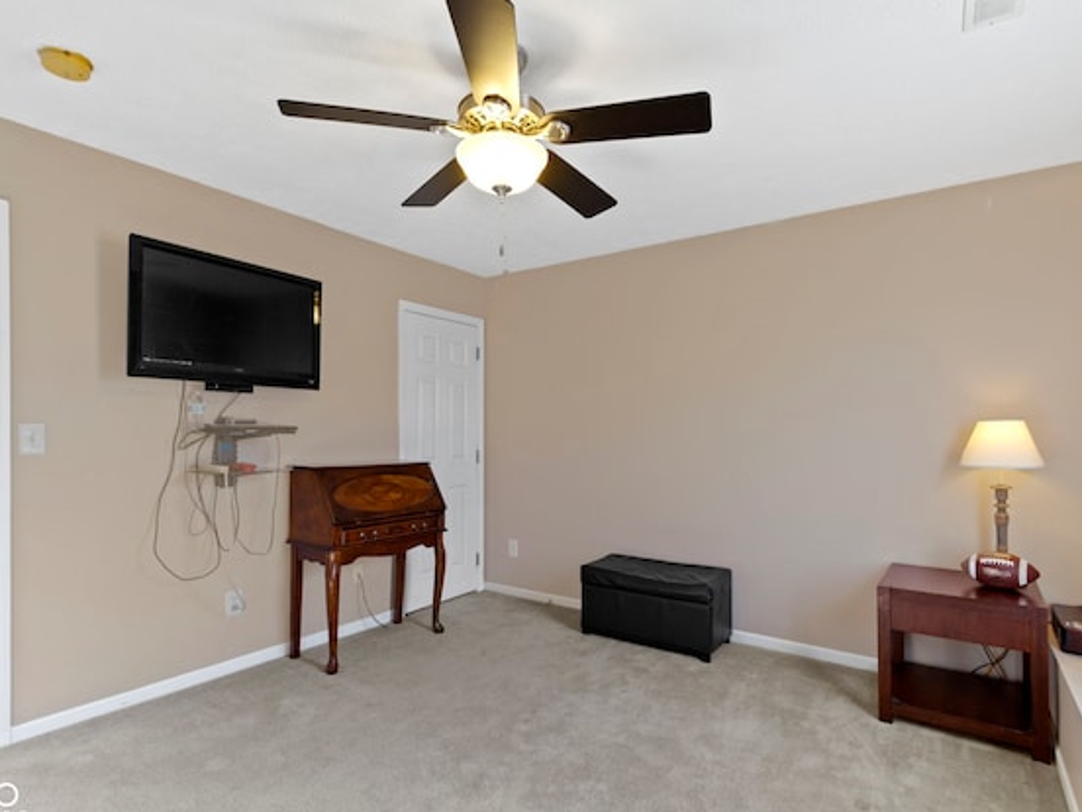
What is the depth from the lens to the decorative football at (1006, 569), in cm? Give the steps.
Opposite edges: (963, 568), (1040, 574)
True span across the line of sight ≈ 31.5 cm
Span in pixels = √((1040 − 963)² + (574 − 568)²) = 77 px
Focal length ≈ 610 px
Depth = focal length × true span ÷ span in pixels = 610 × 31.5 ÷ 77 = 249.5 cm
